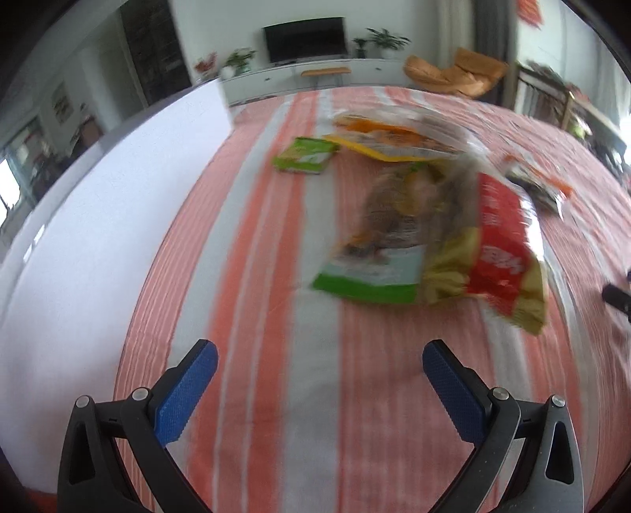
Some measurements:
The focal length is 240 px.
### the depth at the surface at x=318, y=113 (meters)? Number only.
0.341

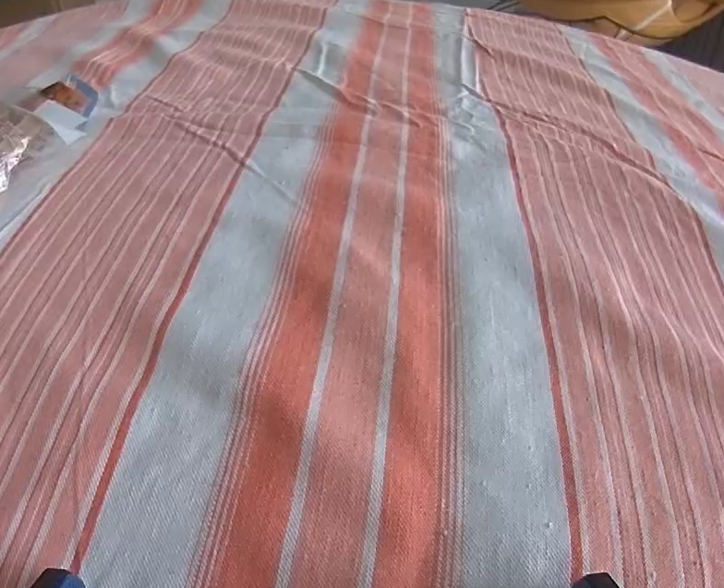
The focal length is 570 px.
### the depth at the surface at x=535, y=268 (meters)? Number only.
0.183

